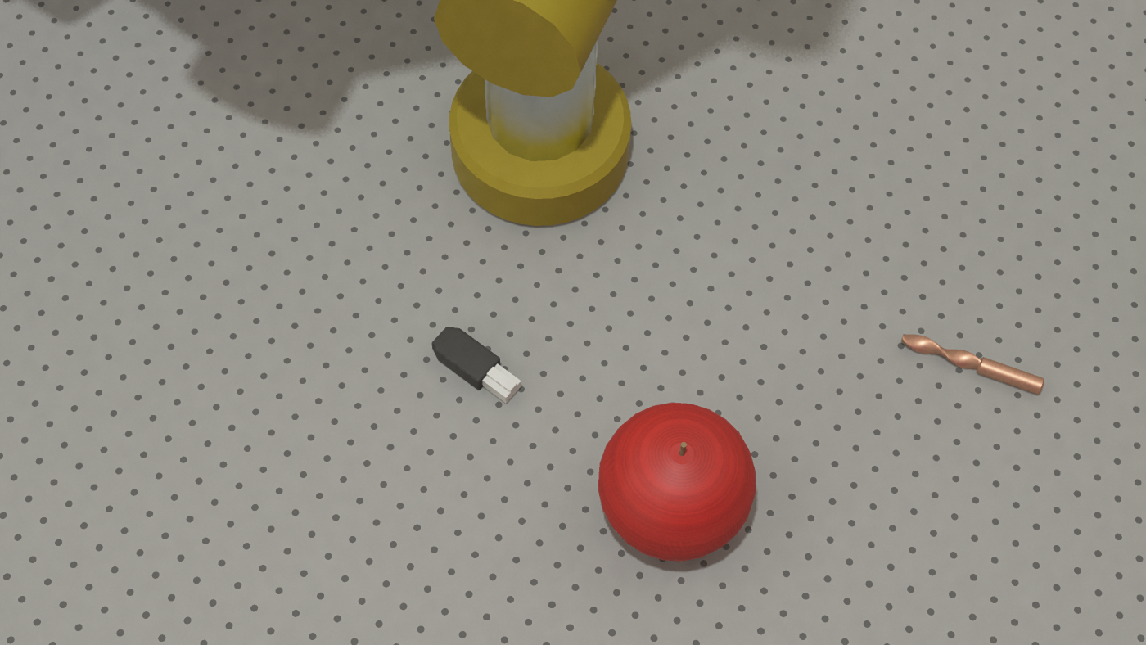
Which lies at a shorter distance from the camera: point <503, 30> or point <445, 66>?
point <503, 30>

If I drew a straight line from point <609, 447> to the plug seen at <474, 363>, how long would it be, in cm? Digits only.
9.4

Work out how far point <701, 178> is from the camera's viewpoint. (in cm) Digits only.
93.0

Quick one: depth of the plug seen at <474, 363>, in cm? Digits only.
86.7

